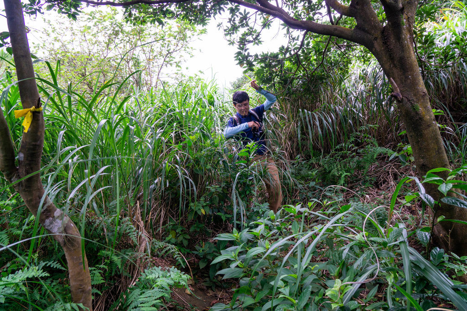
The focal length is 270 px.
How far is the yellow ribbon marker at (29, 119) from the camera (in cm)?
91.7
